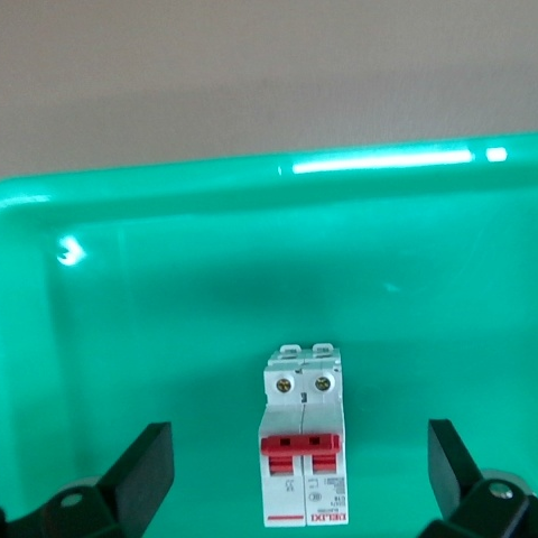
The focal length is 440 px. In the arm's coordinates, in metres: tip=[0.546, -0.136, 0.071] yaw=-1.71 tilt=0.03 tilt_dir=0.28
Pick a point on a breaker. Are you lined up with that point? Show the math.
Breaker: at (303, 450)
Spot straight below the gripper: (306, 387)
Offset right in the image ≈ 0.000 m
Offset up in the image ≈ -0.015 m
Image right, in the arm's axes = (cos(yaw), sin(yaw)) = (cos(-1.71), sin(-1.71)) = (-0.139, -0.990)
Image up, in the arm's axes = (-sin(yaw), cos(yaw)) = (0.990, -0.139)
Move = offset right * image right + offset up * image up = 0.000 * (-0.139, -0.990) + (-0.015) * (0.990, -0.139) = (-0.015, 0.002) m
Goal = tip + move = (0.546, -0.136) + (-0.015, 0.002) = (0.531, -0.134) m
Length of the move = sqrt((-0.015)^2 + 0.002^2) = 0.015 m
Lined up (within 0.02 m)? 0.015 < 0.02, so yes
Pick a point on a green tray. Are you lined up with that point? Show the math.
Green tray: at (472, 281)
Spot straight below the gripper: (306, 387)
Offset right in the image ≈ 0.089 m
Offset up in the image ≈ 0.046 m
Image right, in the arm's axes = (cos(yaw), sin(yaw)) = (cos(-1.71), sin(-1.71)) = (-0.139, -0.990)
Image up, in the arm's axes = (-sin(yaw), cos(yaw)) = (0.990, -0.139)
Move = offset right * image right + offset up * image up = 0.089 * (-0.139, -0.990) + 0.046 * (0.990, -0.139) = (0.033, -0.095) m
Goal = tip + move = (0.546, -0.136) + (0.033, -0.095) = (0.579, -0.231) m
Length of the move = sqrt(0.033^2 + (-0.095)^2) = 0.101 m
Lined up (within 0.02 m)? 0.101 >= 0.02, so no
